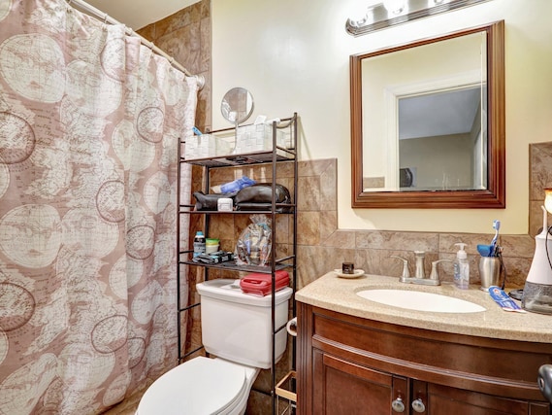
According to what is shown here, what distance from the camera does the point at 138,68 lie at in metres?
1.52

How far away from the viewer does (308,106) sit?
154 cm

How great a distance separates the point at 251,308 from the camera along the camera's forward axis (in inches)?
54.3

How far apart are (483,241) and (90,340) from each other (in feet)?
5.80

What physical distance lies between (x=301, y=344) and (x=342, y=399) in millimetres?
214

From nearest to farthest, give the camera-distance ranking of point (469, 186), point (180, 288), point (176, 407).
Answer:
point (176, 407) < point (469, 186) < point (180, 288)

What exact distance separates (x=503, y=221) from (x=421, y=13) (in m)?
0.96

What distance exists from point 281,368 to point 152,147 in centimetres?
141

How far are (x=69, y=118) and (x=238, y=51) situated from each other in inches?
40.2

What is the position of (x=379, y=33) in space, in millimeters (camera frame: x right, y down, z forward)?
(490, -824, 1402)

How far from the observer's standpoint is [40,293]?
112 cm

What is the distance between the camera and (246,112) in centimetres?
169

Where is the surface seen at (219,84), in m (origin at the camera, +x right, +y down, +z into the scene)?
(-0.36, -0.78, 1.83)

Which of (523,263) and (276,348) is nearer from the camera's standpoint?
(523,263)

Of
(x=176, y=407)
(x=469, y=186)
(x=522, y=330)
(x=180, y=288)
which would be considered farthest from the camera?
(x=180, y=288)

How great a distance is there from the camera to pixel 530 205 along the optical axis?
46.0 inches

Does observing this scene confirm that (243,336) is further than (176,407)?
Yes

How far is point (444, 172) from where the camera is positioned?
1.28 metres

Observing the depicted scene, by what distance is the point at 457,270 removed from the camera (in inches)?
46.8

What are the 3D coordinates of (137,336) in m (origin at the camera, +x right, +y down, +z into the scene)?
(-0.76, 0.70, 1.55)

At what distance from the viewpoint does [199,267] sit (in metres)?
1.81

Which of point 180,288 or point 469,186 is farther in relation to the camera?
point 180,288

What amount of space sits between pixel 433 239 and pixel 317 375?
2.44 feet
